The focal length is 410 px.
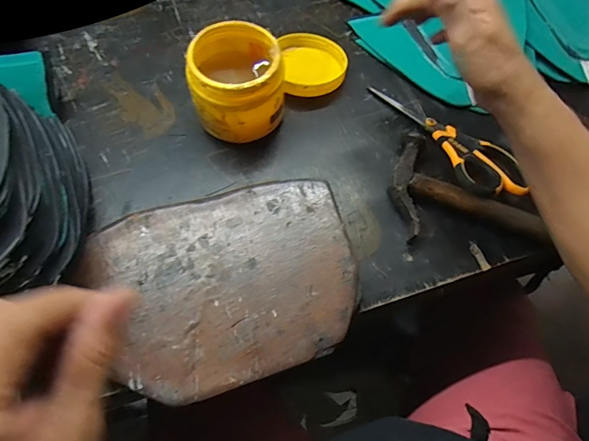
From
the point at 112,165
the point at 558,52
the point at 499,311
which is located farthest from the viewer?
the point at 499,311

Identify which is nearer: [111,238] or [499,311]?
[111,238]

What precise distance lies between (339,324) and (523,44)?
0.421 metres

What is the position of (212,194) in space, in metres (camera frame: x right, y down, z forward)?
(-0.083, -0.026, 0.414)

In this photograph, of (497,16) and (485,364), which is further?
(485,364)

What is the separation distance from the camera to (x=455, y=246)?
0.406 metres

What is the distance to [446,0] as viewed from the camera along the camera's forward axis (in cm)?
30.3

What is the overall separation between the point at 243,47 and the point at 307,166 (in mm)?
145

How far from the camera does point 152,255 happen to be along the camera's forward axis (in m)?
0.366

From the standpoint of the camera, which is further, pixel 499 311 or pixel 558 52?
pixel 499 311

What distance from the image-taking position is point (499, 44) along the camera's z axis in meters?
0.308

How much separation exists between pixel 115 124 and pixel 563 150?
425mm

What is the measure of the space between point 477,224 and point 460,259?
0.042 m

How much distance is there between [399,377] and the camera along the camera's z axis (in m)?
1.031

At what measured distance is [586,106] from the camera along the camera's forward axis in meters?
0.491

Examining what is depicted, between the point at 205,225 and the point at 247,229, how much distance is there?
0.040 meters

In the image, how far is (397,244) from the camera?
40.5cm

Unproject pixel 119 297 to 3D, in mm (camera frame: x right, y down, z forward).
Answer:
(-78, 34, 182)

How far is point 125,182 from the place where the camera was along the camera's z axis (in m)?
0.416

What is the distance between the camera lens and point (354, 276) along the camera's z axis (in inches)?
14.44

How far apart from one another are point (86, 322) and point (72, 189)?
0.790 feet

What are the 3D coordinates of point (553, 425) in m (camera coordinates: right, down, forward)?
(0.275, 0.218, 0.435)

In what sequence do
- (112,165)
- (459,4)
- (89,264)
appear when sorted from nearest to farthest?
(459,4) < (89,264) < (112,165)
